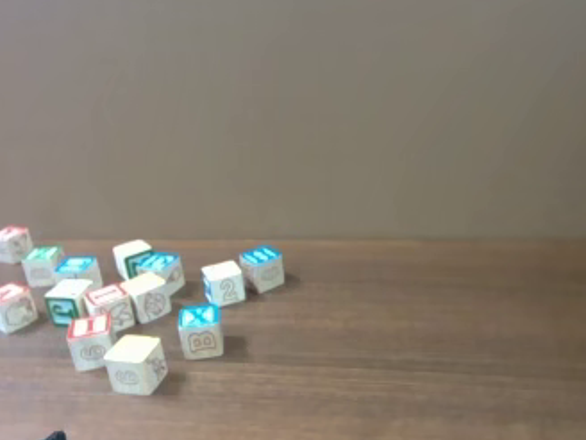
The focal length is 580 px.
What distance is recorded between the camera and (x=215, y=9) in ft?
1.879

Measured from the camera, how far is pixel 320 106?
1.922ft

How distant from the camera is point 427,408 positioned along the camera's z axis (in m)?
0.363

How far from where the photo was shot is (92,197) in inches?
26.86

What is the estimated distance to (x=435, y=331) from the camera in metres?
0.444

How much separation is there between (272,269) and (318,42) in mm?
220

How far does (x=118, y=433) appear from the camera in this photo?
1.229 ft

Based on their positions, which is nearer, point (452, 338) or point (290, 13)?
point (452, 338)

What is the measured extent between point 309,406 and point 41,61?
0.464 metres

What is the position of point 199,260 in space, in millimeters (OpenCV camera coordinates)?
(-95, 43, 613)

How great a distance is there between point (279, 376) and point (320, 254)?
7.97 inches

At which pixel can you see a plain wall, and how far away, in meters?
[501,81], 0.538 meters

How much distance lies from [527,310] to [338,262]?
0.191 meters

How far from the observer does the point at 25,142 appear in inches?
26.46

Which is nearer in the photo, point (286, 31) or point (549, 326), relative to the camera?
point (549, 326)

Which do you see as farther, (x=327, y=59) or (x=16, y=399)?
(x=327, y=59)

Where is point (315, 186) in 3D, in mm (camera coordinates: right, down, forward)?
(25, -34, 619)

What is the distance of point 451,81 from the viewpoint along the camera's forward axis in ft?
1.798
